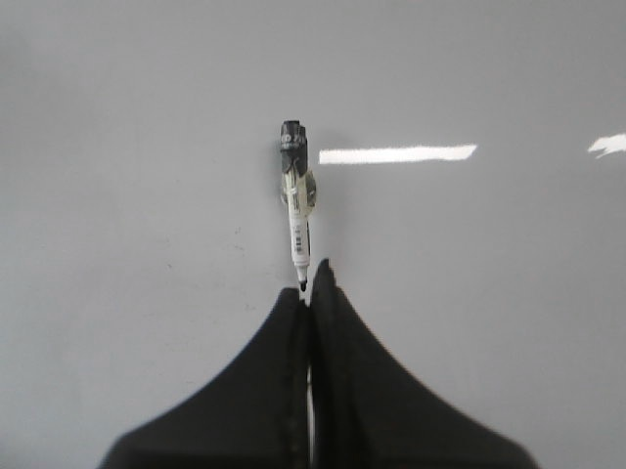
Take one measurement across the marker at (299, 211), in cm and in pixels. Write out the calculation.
Actual span ≈ 13.8 cm
Endpoints: (296, 120), (303, 290)
Span in pixels = √((303 − 296)² + (290 − 120)²) = 170 px
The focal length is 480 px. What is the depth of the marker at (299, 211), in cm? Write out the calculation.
Depth = focal length × actual span / span in pixels = 480 × 13.8 / 170 = 39.0 cm
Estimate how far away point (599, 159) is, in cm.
40.4
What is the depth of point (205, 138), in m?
0.39
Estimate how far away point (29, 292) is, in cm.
39.3
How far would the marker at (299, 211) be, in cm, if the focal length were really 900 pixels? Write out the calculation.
Depth = focal length × actual span / span in pixels = 900 × 13.8 / 170 = 73.1 cm
